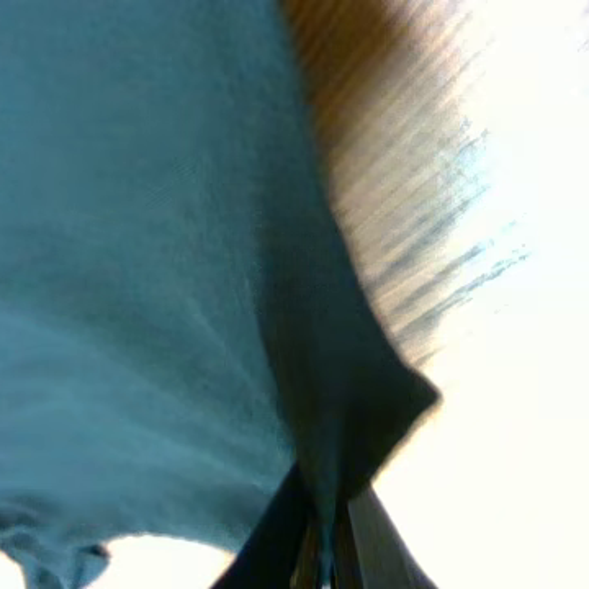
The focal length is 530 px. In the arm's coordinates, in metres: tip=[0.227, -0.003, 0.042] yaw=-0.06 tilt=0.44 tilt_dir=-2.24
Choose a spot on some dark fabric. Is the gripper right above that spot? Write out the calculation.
Dark fabric: at (97, 344)
Spot straight below the gripper: (385, 272)
Error right in the image ≈ -0.101 m
Error up in the image ≈ -0.057 m
Image right, in the arm's axes = (cos(yaw), sin(yaw)) = (cos(-0.06), sin(-0.06)) = (0.998, -0.060)
Image up, in the arm's axes = (-sin(yaw), cos(yaw)) = (0.060, 0.998)
Move = error right × image right + error up × image up = -0.101 × (0.998, -0.060) + (-0.057) × (0.060, 0.998) = (-0.104, -0.051) m
Goal = tip + move = (0.227, -0.003) + (-0.104, -0.051) = (0.123, -0.054) m
Length of the move = √((-0.104)² + (-0.051)²) = 0.116 m
Lined up (within 0.02 m)? 0.116 ≥ 0.02, so no
